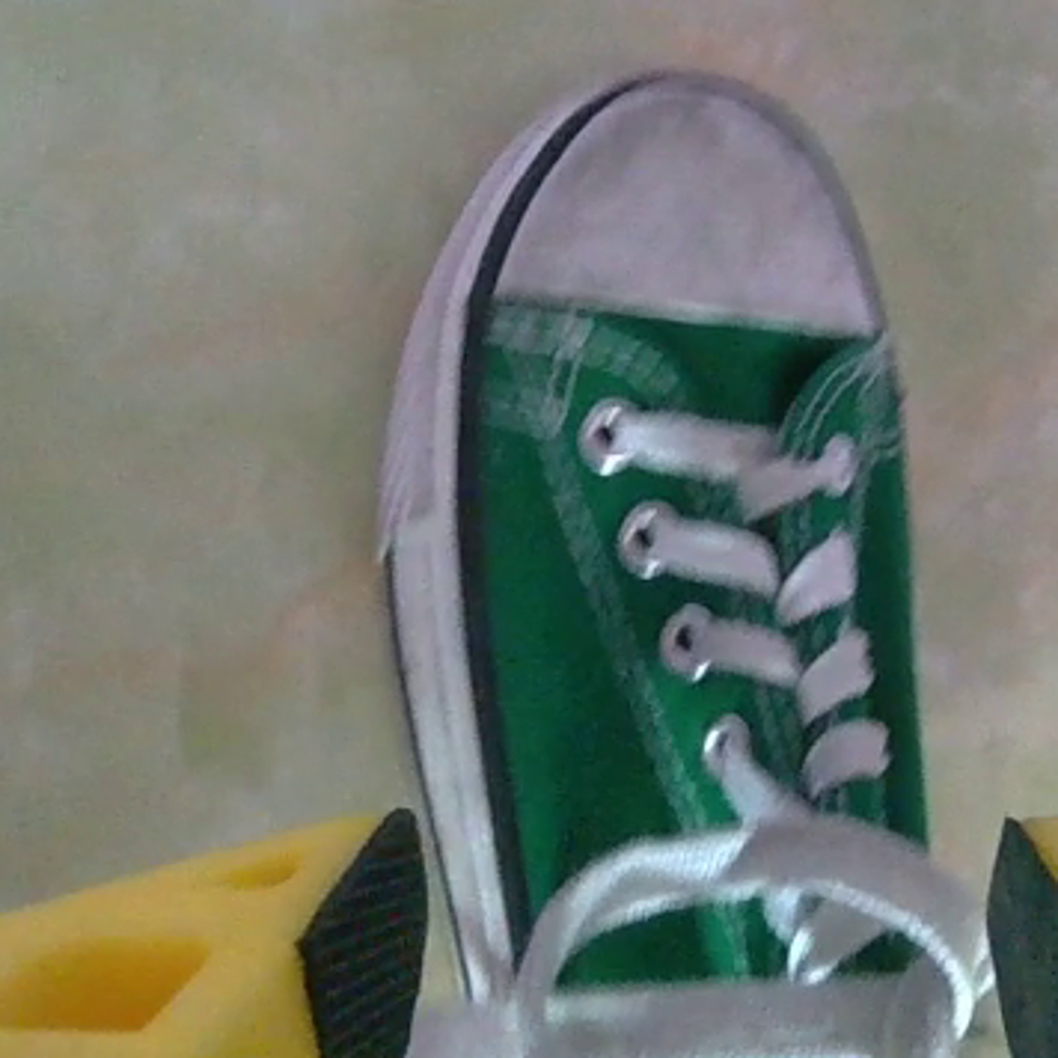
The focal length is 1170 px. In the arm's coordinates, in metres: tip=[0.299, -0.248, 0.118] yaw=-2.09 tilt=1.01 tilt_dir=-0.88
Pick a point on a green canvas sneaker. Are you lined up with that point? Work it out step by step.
Green canvas sneaker: at (646, 512)
Spot straight below the gripper: (386, 857)
Offset right in the image ≈ 0.025 m
Offset up in the image ≈ 0.050 m
Image right, in the arm's axes = (cos(yaw), sin(yaw)) = (cos(-2.09), sin(-2.09)) = (-0.496, -0.868)
Image up, in the arm's axes = (-sin(yaw), cos(yaw)) = (0.868, -0.496)
Move = offset right · image right + offset up · image up = 0.025 · (-0.496, -0.868) + 0.050 · (0.868, -0.496) = (0.031, -0.046) m
Target = tip + move = (0.299, -0.248) + (0.031, -0.046) = (0.330, -0.294) m
Distance to move = √(0.031² + (-0.046)²) = 0.055 m
Lined up (within 0.02 m)? 0.055 ≥ 0.02, so no
